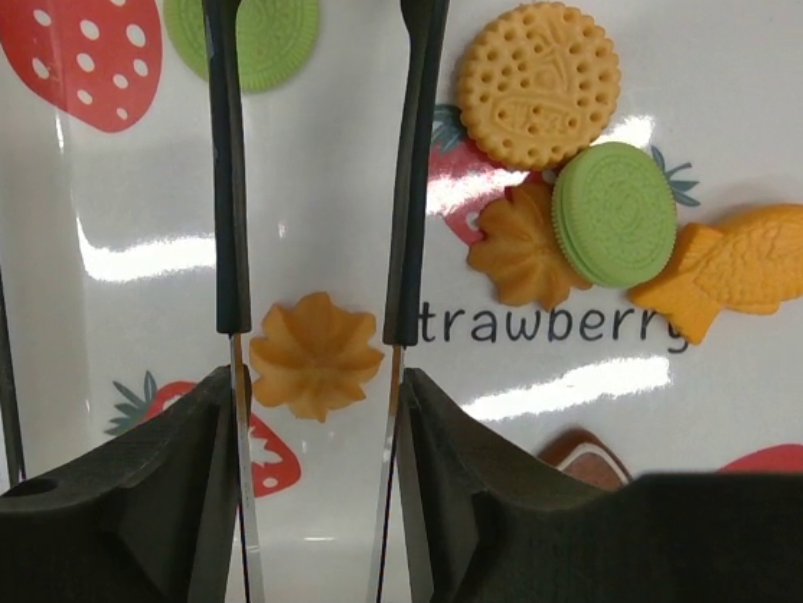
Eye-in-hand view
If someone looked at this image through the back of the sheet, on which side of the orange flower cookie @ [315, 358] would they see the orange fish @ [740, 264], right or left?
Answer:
left
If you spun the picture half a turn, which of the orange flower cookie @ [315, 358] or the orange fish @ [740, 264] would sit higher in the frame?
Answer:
the orange flower cookie
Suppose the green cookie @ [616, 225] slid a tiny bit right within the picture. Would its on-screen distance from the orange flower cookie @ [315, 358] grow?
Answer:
yes
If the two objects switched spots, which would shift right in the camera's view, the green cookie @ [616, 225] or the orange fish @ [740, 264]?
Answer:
the green cookie
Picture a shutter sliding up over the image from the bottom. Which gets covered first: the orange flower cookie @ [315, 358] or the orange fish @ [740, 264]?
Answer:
the orange flower cookie
